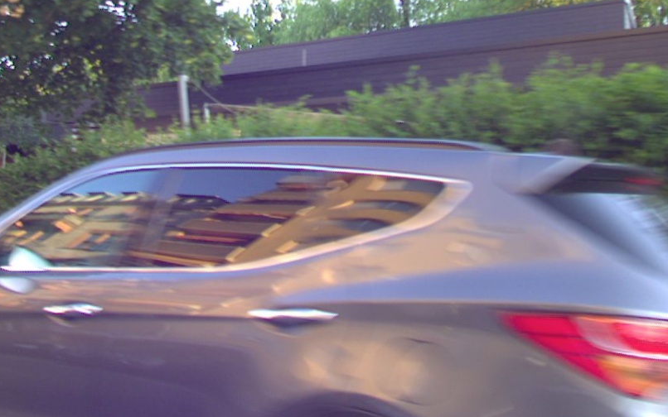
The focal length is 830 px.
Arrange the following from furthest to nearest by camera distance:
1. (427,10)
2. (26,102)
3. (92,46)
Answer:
(427,10), (26,102), (92,46)

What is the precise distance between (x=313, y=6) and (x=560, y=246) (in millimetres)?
44838

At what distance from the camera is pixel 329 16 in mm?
46772

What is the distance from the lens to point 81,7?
35.6 feet

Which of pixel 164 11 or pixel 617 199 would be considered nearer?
pixel 617 199

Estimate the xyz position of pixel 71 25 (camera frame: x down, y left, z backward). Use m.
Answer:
(-2.74, 4.04, -12.23)

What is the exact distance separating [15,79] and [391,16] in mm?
32468

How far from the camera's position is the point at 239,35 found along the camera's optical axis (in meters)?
12.4

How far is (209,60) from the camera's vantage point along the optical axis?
1303 cm

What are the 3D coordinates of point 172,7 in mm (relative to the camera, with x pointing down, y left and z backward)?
(-3238, 2664, -13314)

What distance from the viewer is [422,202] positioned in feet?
8.45

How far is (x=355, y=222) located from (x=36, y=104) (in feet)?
47.3

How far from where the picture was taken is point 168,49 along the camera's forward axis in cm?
1356

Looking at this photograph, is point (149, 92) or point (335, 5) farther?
point (335, 5)

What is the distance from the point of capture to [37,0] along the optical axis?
12.4 m

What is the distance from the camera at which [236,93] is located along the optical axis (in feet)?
57.9

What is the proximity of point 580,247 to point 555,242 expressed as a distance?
0.22 ft

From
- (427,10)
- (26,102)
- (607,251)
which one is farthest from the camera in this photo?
(427,10)

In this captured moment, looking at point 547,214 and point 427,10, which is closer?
point 547,214

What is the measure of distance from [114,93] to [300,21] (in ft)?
114

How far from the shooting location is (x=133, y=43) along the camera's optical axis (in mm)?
12269

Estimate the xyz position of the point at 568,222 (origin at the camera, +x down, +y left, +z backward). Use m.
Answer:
(0.03, -0.63, -2.38)

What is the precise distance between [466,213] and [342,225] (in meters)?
0.38
